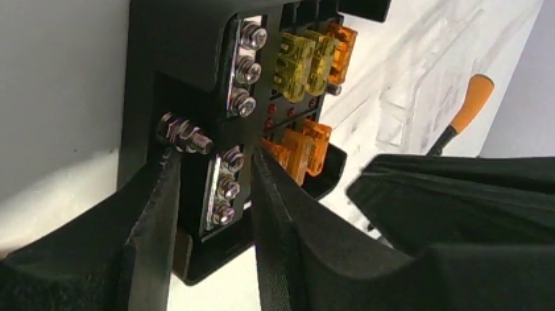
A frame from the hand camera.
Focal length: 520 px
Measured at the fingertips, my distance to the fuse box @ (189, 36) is forty-two millimetres.
